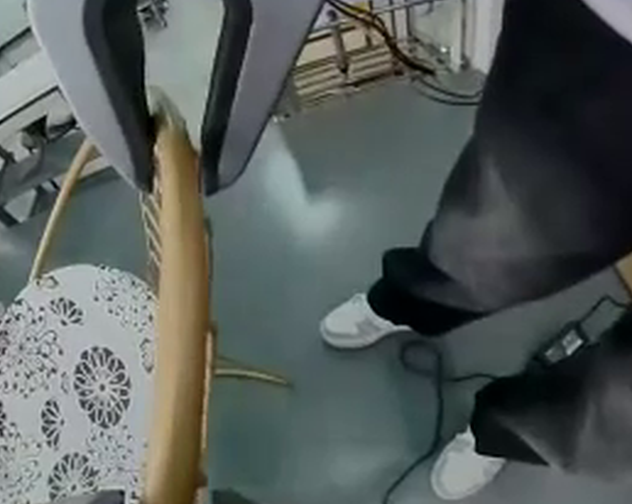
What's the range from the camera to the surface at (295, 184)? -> 1.170 meters
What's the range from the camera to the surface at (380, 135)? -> 1.260 meters
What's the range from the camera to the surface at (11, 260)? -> 1.215 meters
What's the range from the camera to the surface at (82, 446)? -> 0.323 meters
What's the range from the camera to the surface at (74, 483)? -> 0.294 meters
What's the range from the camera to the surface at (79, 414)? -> 0.346 meters
